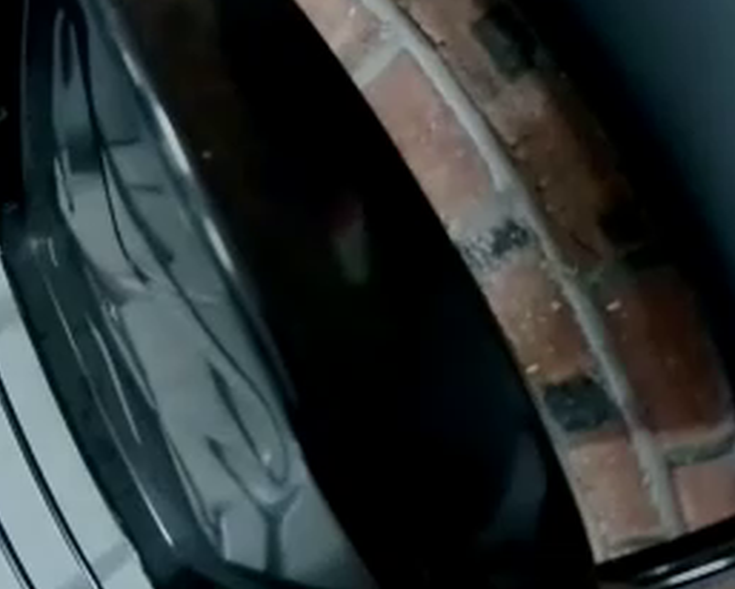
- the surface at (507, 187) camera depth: 23.4 cm
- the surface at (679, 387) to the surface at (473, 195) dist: 15.5 cm
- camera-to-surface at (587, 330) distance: 23.3 cm
